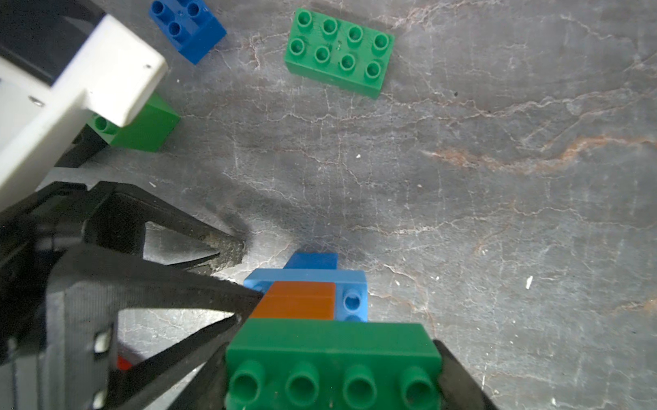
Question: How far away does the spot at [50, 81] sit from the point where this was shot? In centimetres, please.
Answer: 9.2 centimetres

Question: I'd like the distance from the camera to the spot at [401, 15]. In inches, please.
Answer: 7.2 inches

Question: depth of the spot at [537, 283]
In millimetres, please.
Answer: 190 millimetres

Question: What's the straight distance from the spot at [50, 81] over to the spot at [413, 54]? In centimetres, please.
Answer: 18.6 centimetres

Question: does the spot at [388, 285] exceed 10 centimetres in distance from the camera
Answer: yes

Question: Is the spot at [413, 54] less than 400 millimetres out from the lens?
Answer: yes

